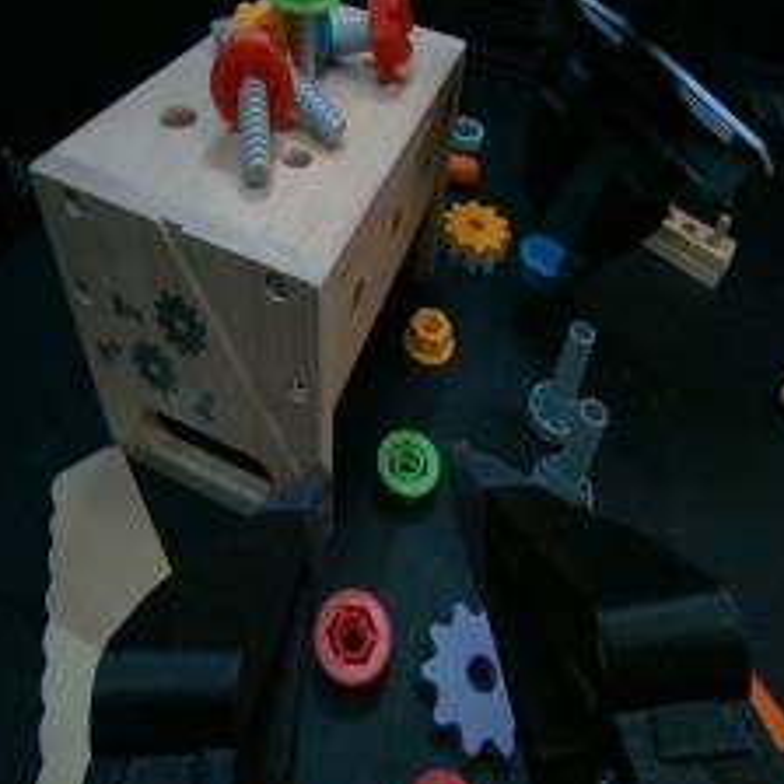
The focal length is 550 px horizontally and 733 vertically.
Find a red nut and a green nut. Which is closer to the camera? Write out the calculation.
Red nut: at (351, 631), depth ~ 23.1 cm
Green nut: at (404, 467), depth ~ 27.9 cm
Depths: 23.1 < 27.9
Answer: red nut
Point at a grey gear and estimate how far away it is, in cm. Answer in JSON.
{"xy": [460, 677], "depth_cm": 21.9}
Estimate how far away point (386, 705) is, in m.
0.220
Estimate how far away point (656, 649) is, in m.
0.063
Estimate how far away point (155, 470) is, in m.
0.267
